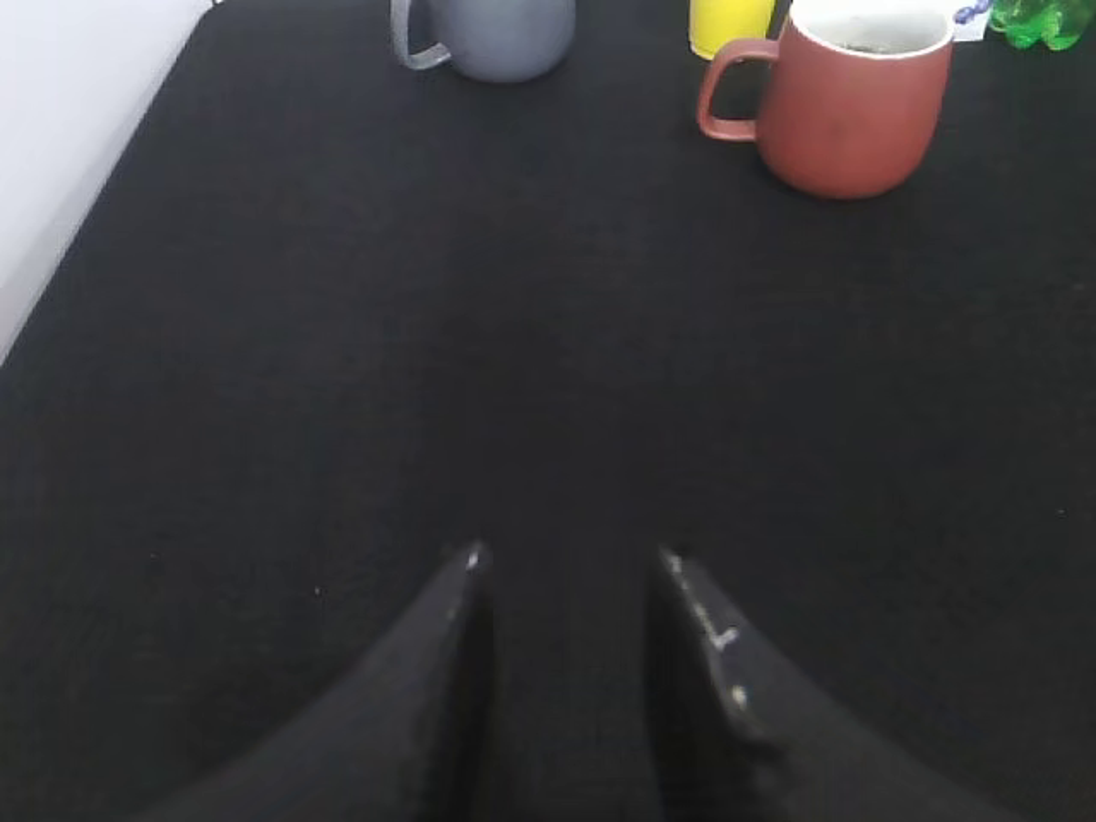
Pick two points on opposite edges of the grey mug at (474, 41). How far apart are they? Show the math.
True size ≈ 11.0 cm
Edges: (394, 41), (571, 41)
Apparent size = 571 - 394 = 177 px
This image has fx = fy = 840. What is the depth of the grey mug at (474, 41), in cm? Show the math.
Distance = focal length * true size / apparent size = 840 * 11.0 / 177 = 52.2 cm
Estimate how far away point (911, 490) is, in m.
0.321
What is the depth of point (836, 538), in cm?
30.8
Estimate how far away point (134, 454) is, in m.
0.341
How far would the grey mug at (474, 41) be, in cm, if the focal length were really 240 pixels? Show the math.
Distance = focal length * true size / apparent size = 240 * 11.0 / 177 = 14.9 cm
